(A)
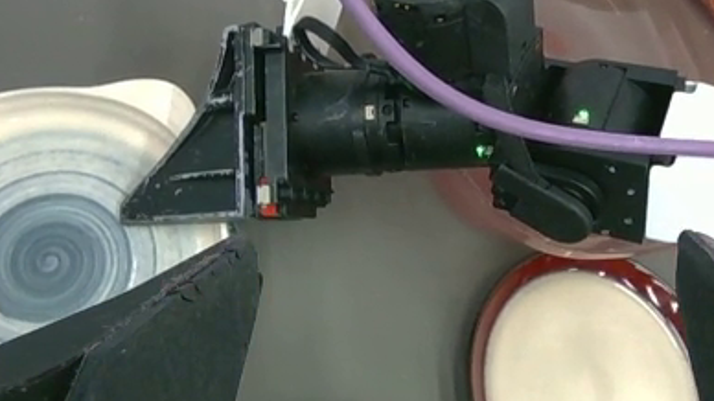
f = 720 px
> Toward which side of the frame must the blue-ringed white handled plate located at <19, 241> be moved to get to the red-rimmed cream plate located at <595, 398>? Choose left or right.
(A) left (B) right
(B)
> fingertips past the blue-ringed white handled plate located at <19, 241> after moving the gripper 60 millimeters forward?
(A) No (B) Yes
(A)
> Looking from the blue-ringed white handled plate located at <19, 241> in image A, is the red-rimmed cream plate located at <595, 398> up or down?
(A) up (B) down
(B)
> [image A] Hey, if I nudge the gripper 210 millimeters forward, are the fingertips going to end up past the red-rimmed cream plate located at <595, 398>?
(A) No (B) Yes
(B)
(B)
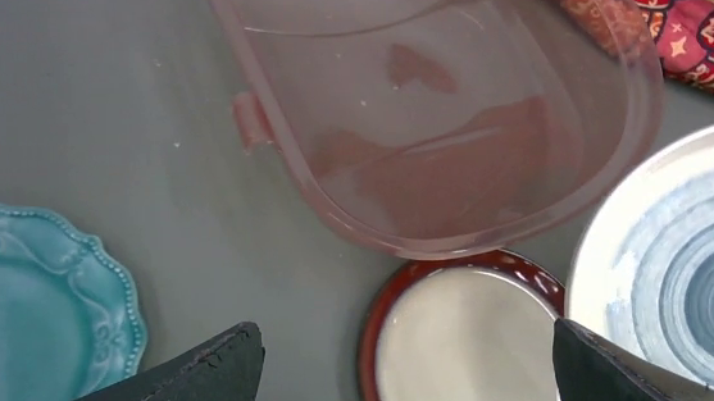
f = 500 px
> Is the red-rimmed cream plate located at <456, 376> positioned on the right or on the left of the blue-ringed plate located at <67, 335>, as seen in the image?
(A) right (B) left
(A)
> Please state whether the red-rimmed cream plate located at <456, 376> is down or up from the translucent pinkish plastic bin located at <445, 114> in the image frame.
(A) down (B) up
(A)
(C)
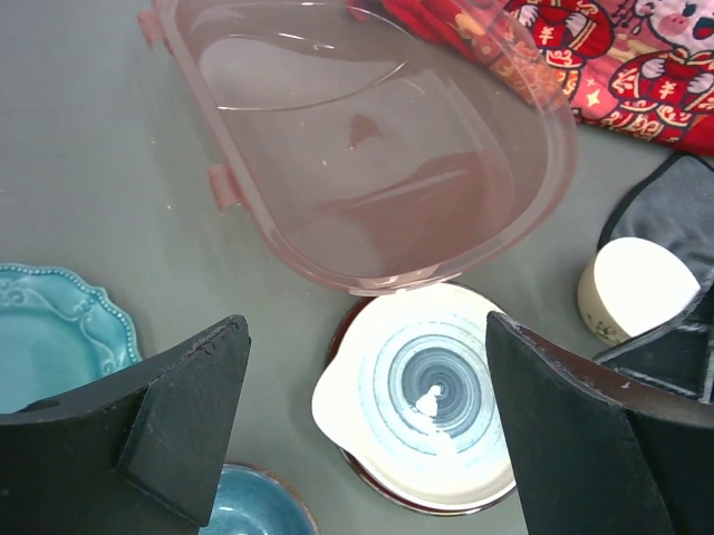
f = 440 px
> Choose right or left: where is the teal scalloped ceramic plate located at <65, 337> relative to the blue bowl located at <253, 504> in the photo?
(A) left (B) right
(A)
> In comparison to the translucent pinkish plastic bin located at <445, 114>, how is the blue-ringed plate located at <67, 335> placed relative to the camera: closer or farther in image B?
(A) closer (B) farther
(A)
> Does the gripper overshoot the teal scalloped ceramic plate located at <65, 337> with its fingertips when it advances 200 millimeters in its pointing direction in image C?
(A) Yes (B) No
(A)
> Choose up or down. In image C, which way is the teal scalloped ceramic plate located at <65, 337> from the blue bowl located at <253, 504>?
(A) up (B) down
(A)
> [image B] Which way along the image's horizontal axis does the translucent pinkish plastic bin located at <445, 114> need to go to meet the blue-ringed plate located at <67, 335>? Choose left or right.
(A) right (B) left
(B)
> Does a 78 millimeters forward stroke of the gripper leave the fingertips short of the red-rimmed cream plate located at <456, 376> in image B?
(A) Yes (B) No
(A)
